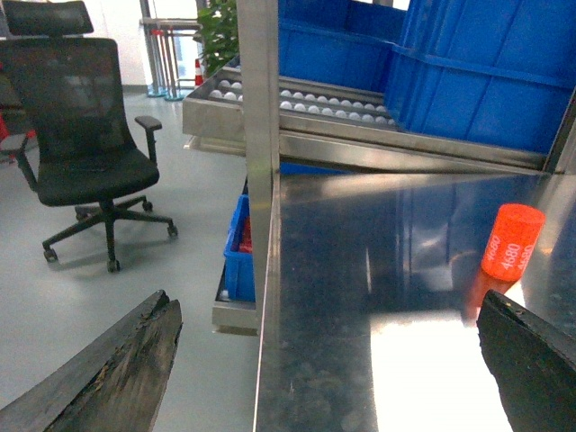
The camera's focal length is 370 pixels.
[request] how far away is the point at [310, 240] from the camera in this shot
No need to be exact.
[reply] 51 cm
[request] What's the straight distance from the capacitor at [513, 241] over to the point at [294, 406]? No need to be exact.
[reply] 31 cm
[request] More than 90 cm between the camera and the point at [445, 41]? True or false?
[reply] false
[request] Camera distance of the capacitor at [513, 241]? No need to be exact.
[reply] 41 cm
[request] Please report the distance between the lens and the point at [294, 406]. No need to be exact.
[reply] 28 cm
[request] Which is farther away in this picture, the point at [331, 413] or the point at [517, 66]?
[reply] the point at [517, 66]
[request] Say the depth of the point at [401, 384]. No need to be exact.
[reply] 31 cm
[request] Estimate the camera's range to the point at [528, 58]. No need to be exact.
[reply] 71 cm
